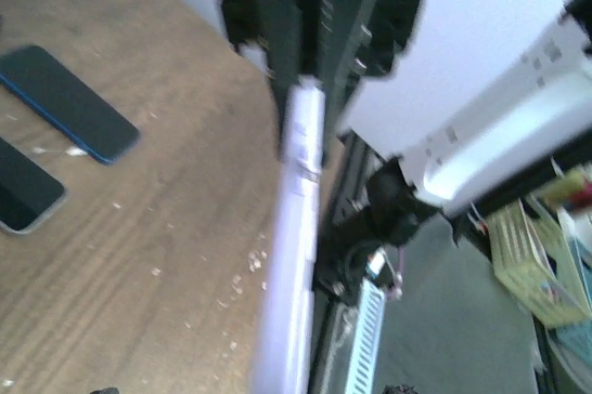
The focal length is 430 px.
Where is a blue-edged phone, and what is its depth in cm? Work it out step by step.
Location: (29, 71)
Endpoints: (7, 53), (124, 152)
Apparent size = √((124 - 7)² + (152 - 53)²) = 153 px
True size ≈ 15.0 cm
Distance = focal length · true size / apparent size = 430 · 15.0 / 153 = 42.2 cm
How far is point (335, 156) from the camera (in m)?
0.731
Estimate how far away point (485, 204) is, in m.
0.833
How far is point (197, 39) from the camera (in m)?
0.663
